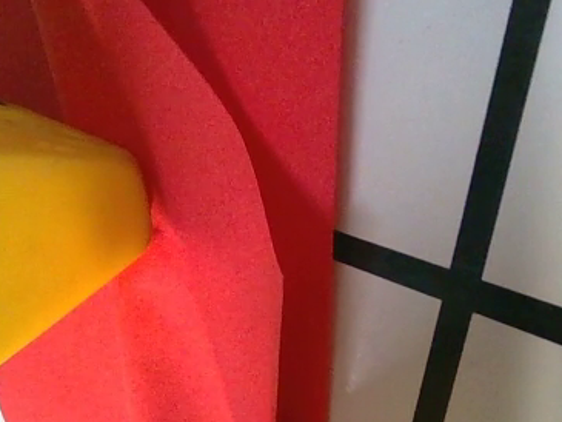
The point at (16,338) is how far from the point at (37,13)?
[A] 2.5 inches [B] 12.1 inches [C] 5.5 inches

A

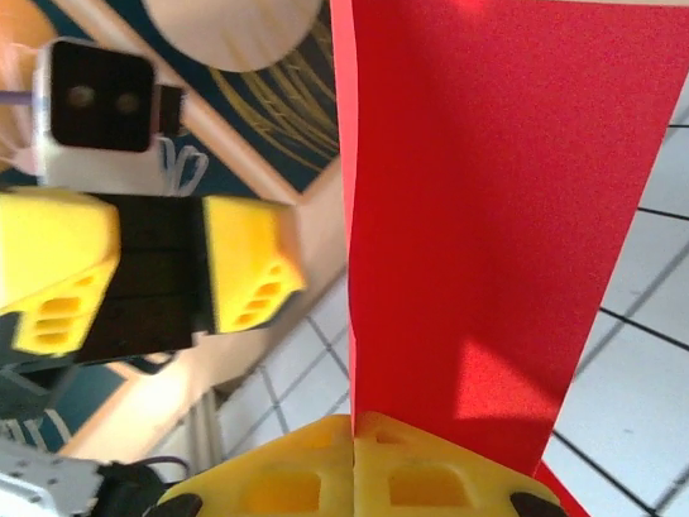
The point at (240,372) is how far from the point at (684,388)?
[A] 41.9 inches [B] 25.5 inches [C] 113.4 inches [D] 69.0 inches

B

